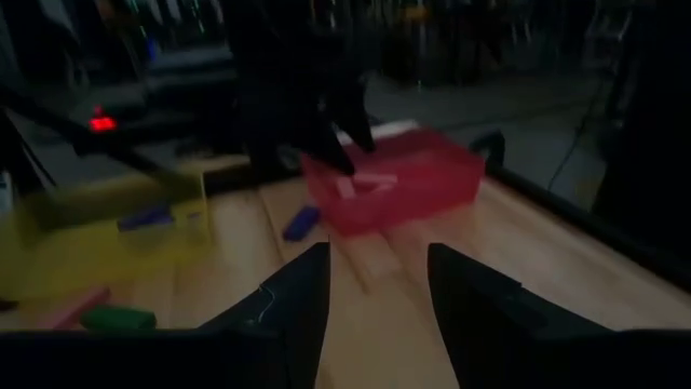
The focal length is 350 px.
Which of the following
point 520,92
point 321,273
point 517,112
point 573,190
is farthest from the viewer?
point 520,92

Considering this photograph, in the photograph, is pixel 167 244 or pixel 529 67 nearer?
pixel 167 244

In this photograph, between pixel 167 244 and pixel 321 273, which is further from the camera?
pixel 167 244

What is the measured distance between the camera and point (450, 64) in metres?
4.36

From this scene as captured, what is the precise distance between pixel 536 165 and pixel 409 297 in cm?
238.5

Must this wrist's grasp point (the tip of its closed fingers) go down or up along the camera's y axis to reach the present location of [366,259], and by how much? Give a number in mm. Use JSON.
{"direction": "down", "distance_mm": 63}

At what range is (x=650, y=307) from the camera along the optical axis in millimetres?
356

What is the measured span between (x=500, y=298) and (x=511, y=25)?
16.519 ft

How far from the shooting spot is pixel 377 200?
47.6 centimetres

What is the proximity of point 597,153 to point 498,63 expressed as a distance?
2338 millimetres

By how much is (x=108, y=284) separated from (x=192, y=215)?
15.6cm

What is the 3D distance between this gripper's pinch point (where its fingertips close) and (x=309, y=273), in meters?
0.04

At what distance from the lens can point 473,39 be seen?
4163 millimetres

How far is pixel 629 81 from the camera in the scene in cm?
285.5

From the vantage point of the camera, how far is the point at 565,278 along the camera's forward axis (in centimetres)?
39.8

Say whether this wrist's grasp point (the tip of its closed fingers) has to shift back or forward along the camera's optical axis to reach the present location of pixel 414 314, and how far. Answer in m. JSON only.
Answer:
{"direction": "forward", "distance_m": 0.257}

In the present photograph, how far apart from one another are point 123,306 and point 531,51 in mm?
5100

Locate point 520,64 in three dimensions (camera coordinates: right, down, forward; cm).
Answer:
(219.6, -167.7, 443.8)

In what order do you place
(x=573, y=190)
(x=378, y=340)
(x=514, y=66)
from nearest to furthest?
(x=378, y=340) < (x=573, y=190) < (x=514, y=66)

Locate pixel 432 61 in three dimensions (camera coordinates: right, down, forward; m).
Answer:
(1.051, -1.689, 4.381)

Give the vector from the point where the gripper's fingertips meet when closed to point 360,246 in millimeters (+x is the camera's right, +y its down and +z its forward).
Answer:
(5, 49, 363)

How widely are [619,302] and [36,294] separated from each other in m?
0.66

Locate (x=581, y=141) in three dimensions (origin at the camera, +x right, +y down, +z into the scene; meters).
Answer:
(1.819, -0.430, 2.718)

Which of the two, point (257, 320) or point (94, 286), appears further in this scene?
point (94, 286)

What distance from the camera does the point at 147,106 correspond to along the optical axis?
898 millimetres

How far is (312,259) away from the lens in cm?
9.1

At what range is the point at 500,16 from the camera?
4.15 metres
